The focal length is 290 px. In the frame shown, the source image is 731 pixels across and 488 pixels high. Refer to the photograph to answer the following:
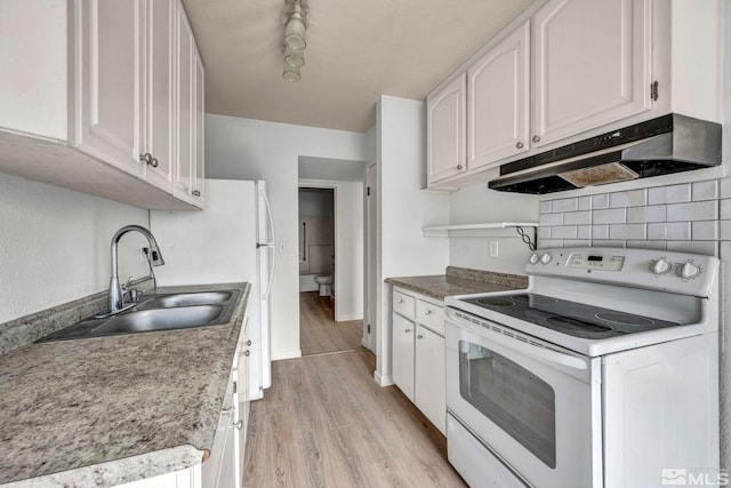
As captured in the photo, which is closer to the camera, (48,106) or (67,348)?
(48,106)

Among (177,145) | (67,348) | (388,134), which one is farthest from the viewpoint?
(388,134)

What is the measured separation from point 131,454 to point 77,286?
1.11m

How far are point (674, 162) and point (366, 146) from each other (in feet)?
8.26

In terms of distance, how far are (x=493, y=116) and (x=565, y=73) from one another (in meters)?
0.42

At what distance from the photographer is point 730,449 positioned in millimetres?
1035

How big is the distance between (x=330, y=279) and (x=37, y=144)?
537 centimetres

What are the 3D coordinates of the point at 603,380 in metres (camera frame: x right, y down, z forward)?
(0.69, 0.39, 0.85)

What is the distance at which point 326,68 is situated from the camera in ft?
6.59

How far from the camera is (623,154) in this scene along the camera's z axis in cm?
101

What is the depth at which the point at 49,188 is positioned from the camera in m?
1.04

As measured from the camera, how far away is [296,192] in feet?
9.62

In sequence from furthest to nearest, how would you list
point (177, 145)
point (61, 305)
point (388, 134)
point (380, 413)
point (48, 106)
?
point (388, 134)
point (380, 413)
point (177, 145)
point (61, 305)
point (48, 106)

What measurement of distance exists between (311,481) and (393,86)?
2.56m

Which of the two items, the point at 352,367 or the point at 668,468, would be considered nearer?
the point at 668,468

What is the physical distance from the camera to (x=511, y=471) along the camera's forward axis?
1140mm

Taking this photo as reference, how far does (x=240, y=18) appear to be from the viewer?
5.07ft

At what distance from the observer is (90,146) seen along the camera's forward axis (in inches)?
25.3

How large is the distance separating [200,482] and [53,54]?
0.82m

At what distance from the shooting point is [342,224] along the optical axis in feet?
13.9

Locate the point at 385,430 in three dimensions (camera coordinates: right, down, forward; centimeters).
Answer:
(13, 117, 185)

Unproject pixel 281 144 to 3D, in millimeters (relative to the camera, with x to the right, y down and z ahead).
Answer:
(-834, -987, 2924)
